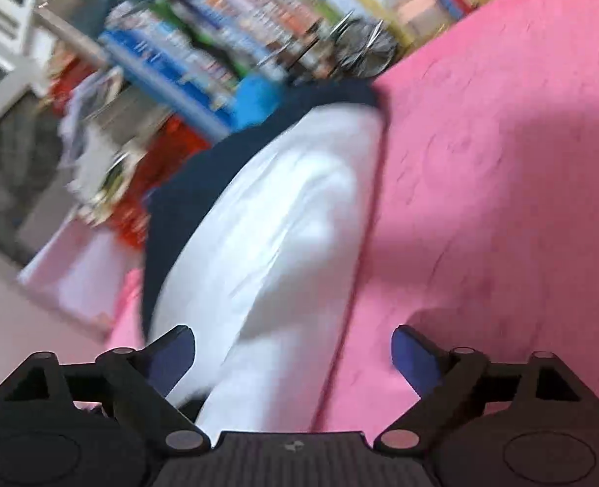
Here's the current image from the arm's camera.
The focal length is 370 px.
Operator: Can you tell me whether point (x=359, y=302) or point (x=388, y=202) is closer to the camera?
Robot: point (x=359, y=302)
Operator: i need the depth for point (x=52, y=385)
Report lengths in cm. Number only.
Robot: 6.6
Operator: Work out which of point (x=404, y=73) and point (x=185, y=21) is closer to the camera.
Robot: point (x=404, y=73)
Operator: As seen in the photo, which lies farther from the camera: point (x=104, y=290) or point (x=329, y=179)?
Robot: point (x=104, y=290)
